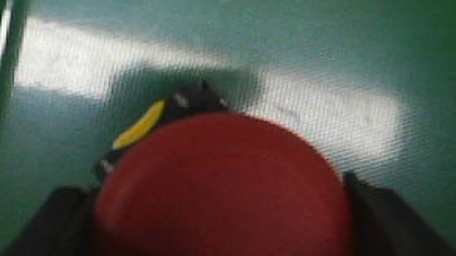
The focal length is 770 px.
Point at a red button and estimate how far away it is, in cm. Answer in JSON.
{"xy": [224, 219], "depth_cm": 10.9}
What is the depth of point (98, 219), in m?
0.112
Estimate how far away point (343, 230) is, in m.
0.114
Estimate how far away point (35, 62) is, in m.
0.194
